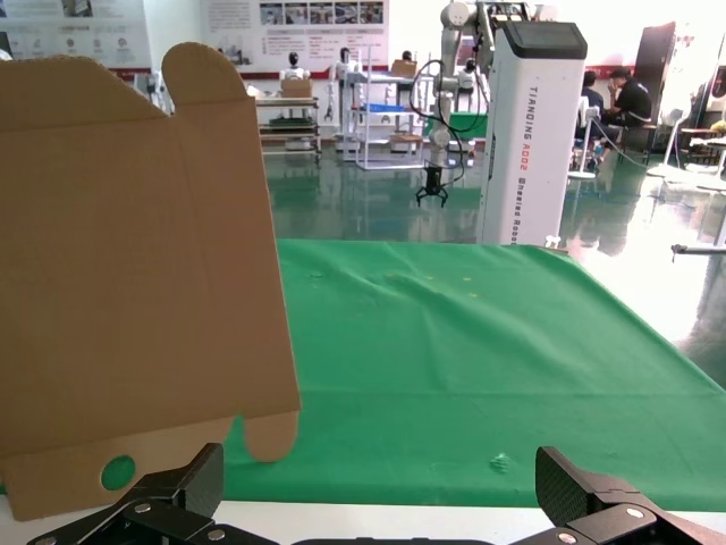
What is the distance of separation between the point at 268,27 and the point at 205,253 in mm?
5444

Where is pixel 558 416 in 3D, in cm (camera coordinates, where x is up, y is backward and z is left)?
(-12.9, -40.5, -17.7)

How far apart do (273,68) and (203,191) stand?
5363 millimetres

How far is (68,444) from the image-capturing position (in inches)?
12.91

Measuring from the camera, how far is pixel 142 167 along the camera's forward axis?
0.871 ft

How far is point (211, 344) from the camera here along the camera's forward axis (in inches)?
12.61

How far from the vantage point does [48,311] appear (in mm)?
288

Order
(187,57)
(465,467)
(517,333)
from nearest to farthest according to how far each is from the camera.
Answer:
1. (187,57)
2. (465,467)
3. (517,333)

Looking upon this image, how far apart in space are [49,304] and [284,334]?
154mm

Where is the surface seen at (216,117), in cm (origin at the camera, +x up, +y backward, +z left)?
(9.3, -26.2, 8.8)

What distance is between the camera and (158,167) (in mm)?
267

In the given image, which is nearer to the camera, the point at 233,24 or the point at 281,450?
the point at 281,450

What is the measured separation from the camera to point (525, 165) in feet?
5.240

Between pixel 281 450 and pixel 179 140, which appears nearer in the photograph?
pixel 179 140

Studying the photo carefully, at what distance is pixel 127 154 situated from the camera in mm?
261

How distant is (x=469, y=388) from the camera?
1.441ft

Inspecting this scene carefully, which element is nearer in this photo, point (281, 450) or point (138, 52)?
point (281, 450)

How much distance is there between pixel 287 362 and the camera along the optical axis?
1.117ft

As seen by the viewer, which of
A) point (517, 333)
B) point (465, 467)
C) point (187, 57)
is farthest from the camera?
point (517, 333)

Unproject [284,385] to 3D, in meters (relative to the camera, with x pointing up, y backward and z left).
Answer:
(-0.087, -0.349, 0.064)

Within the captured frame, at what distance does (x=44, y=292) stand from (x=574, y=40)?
1.607 m

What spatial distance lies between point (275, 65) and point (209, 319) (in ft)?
17.626

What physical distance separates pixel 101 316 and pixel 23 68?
0.151 m
